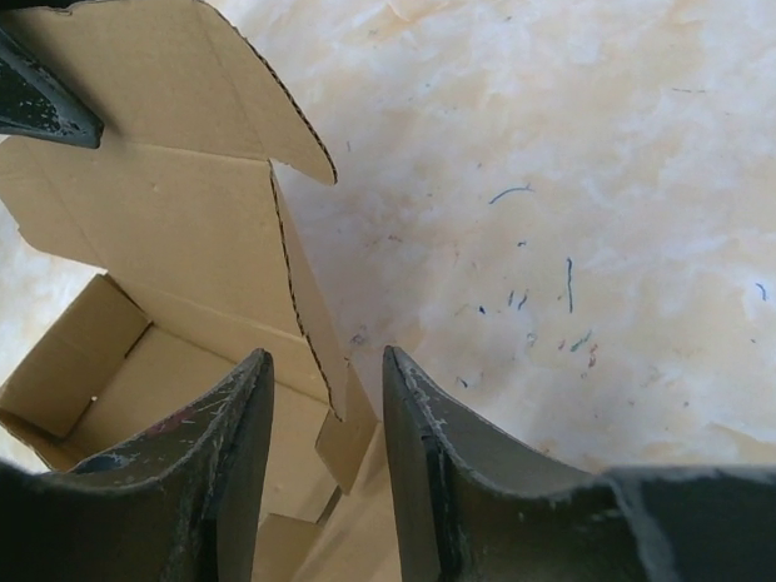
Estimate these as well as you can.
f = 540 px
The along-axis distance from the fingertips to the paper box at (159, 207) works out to 9 centimetres.
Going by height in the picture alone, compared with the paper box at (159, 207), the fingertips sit lower.
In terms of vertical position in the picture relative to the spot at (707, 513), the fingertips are further up.
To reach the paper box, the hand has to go left.
